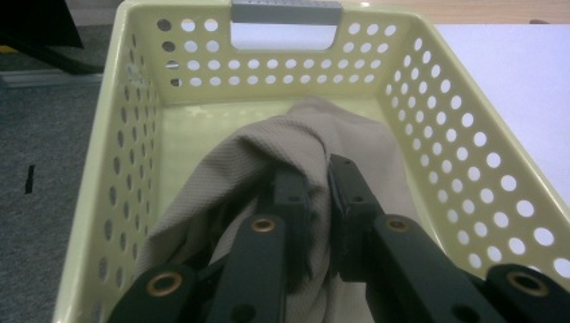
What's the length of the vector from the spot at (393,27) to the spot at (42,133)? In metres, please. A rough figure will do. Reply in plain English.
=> The distance separating the spot at (393,27) and the spot at (42,133) is roughly 1.11 metres.
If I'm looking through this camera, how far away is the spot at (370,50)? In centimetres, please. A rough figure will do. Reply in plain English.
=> Measured from the camera, the spot at (370,50) is 24 centimetres away.
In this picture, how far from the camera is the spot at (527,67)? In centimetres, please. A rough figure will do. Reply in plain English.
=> The spot at (527,67) lies at roughly 35 centimetres from the camera.
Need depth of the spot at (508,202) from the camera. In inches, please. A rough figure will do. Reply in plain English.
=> Along the camera's viewing axis, the spot at (508,202) is 6 inches out.
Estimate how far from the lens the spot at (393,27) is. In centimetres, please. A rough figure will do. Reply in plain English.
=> The depth of the spot at (393,27) is 22 centimetres.
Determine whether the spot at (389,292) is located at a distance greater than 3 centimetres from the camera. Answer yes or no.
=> yes
